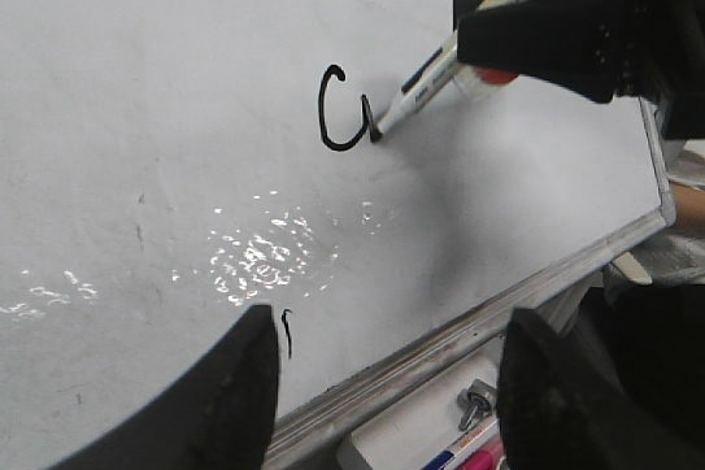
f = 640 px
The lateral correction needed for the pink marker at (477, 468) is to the right.
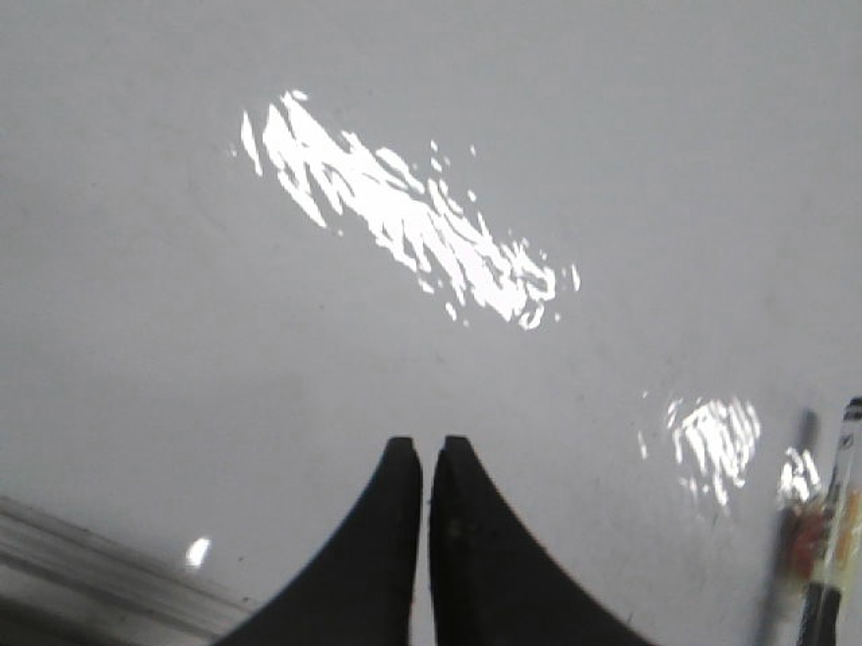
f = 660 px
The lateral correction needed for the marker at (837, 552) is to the right.
